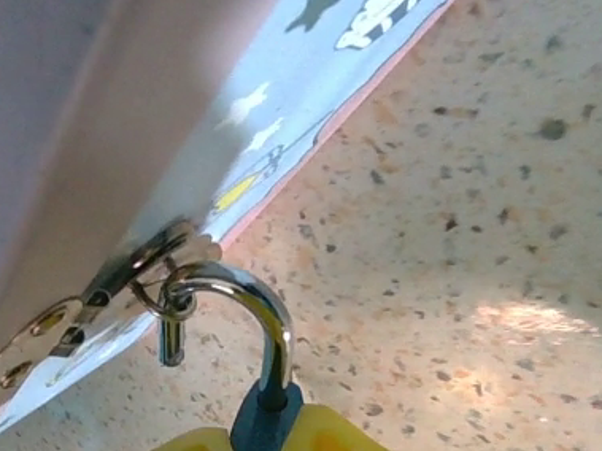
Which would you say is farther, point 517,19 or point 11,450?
point 11,450

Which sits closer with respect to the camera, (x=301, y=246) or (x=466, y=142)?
(x=466, y=142)

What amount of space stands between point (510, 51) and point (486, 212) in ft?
0.085

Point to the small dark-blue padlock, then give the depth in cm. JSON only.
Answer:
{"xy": [266, 429], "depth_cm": 8.8}

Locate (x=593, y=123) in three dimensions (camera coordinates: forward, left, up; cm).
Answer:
(9.1, -4.1, 1.5)

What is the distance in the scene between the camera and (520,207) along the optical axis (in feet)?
0.333

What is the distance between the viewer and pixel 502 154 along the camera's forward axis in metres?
0.100

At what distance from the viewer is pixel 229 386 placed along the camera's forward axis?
159mm

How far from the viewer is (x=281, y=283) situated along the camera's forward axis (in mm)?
136

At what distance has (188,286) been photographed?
9.0 centimetres

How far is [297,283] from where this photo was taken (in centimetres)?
13.4

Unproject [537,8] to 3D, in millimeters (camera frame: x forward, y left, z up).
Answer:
(89, -33, 31)

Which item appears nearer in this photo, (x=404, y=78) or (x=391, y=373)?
(x=404, y=78)

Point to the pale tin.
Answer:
[27, 45]

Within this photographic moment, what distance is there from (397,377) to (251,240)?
0.042 metres

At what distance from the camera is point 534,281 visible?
0.344 feet

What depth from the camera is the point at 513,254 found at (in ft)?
0.344

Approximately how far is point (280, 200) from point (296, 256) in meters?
0.012
